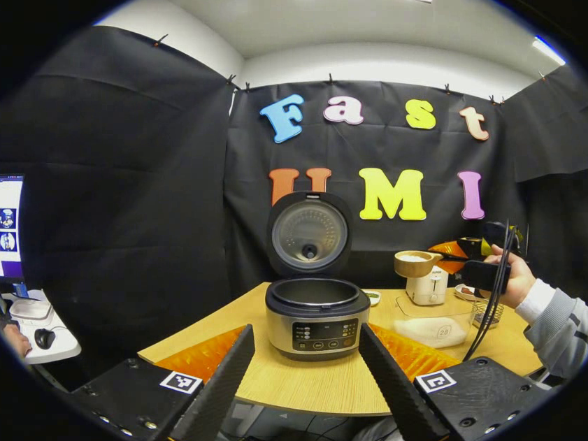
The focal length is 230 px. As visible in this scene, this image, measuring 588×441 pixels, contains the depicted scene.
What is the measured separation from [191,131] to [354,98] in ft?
3.047

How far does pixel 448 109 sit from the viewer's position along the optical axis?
0.972 m

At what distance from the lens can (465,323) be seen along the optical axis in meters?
0.434

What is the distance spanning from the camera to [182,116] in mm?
897

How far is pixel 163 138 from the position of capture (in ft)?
2.726

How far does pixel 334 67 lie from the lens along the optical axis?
1148 millimetres

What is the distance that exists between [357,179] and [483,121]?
1023mm

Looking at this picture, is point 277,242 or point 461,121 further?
point 461,121

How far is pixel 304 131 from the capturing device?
115.0cm

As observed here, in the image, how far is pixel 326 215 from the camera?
1.845ft

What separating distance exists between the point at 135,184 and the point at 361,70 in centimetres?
149.1

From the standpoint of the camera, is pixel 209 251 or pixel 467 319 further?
pixel 209 251

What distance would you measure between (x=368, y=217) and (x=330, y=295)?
0.679 m

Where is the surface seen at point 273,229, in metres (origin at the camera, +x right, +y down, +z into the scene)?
(-0.053, 0.026, 0.555)

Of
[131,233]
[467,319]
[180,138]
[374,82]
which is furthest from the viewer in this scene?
[374,82]

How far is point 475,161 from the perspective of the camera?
912 millimetres

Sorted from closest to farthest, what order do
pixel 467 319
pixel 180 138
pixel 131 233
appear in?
pixel 467 319, pixel 131 233, pixel 180 138

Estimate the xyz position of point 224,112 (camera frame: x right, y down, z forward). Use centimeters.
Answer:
(-42.5, -72.9, 114.4)

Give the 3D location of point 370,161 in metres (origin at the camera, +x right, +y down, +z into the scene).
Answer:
(0.390, -0.353, 1.077)

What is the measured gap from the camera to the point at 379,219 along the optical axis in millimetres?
1042

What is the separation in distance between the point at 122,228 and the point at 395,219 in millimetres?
1236

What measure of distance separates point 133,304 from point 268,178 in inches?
37.94
